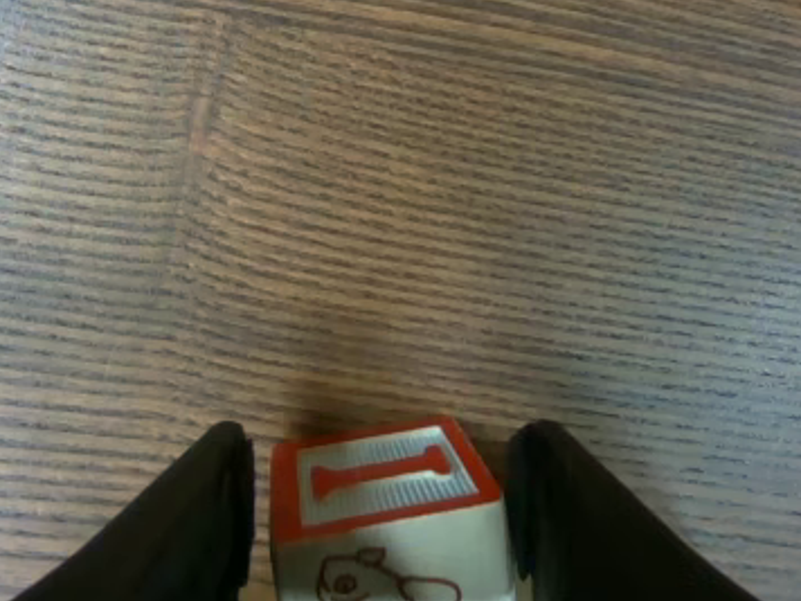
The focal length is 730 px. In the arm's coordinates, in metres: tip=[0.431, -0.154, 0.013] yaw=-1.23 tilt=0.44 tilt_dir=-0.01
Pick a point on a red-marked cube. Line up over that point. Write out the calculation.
Red-marked cube: at (381, 498)
Where the gripper would land: (384, 451)
Gap right in the image ~ -0.002 m
Gap up in the image ~ -0.005 m
Image right, in the arm's axes = (cos(yaw), sin(yaw)) = (cos(-1.23), sin(-1.23)) = (0.334, -0.942)
Image up, in the arm's axes = (-sin(yaw), cos(yaw)) = (0.942, 0.334)
Move = gap right * image right + gap up * image up = -0.002 * (0.334, -0.942) + (-0.005) * (0.942, 0.334) = (-0.005, 0.000) m
New position = tip + move = (0.431, -0.154) + (-0.005, 0.000) = (0.426, -0.154) m
Distance to move = sqrt((-0.005)**2 + 0.000**2) = 0.005 m
Lined up already (within 0.02 m)? 0.005 < 0.02, so yes
